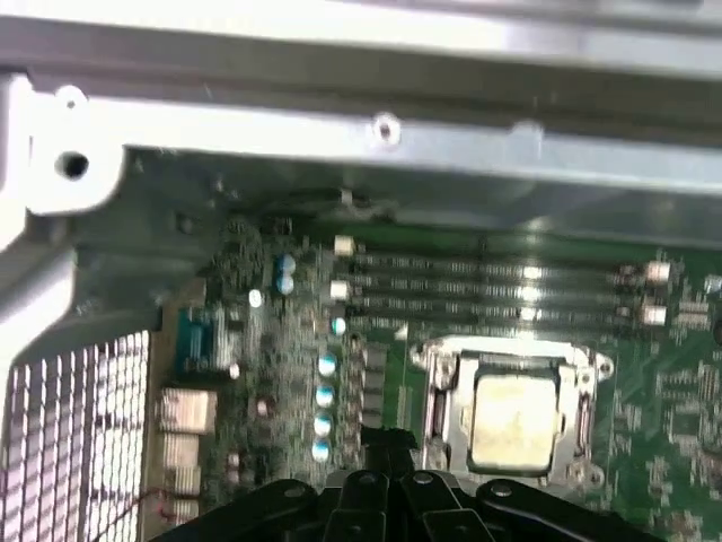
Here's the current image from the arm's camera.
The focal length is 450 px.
Of the spot at (132, 396) and the cpu at (516, 420), the one sitting further away is the cpu at (516, 420).
A string stretched from the cpu at (516, 420) to the spot at (363, 184) would measure 139 mm.
The spot at (363, 184) lies at roughly 168 mm from the camera.
The 3D distance between the spot at (548, 440) and the spot at (132, 396) comes to 192 mm.
In camera coordinates, the spot at (650, 309) has a depth of 210 mm.
Seen from the camera, the spot at (131, 455) lies at a depth of 178 mm.
The 3D distance between the spot at (650, 309) and the spot at (131, 455) comes to 239 mm.
